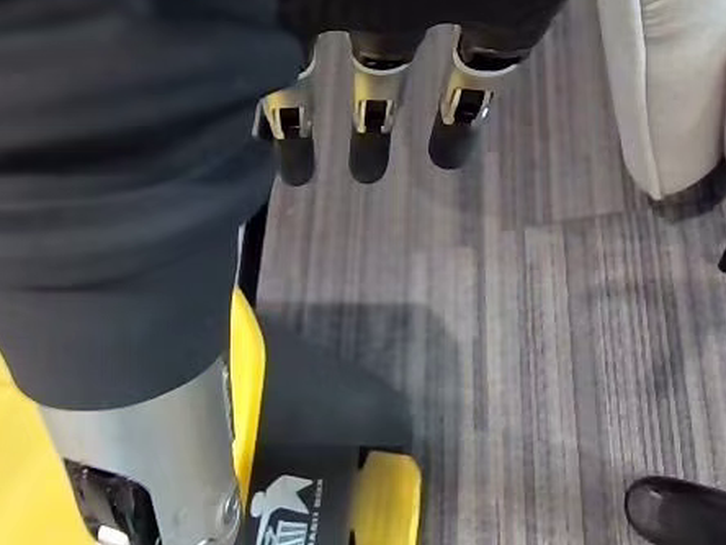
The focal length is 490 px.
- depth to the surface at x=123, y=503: 0.071 m.
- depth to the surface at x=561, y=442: 0.585 m.
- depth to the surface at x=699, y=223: 0.610 m.
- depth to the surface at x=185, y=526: 0.077 m.
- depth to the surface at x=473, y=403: 0.626 m.
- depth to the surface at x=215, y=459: 0.076 m.
